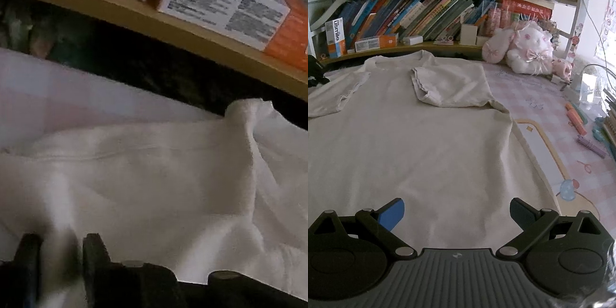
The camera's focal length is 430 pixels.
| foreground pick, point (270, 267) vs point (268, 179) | point (270, 267) |
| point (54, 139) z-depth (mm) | 199 |
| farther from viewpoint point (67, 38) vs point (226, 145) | point (67, 38) |
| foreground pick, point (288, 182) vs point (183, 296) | point (183, 296) |
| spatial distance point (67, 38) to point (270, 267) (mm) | 224 |
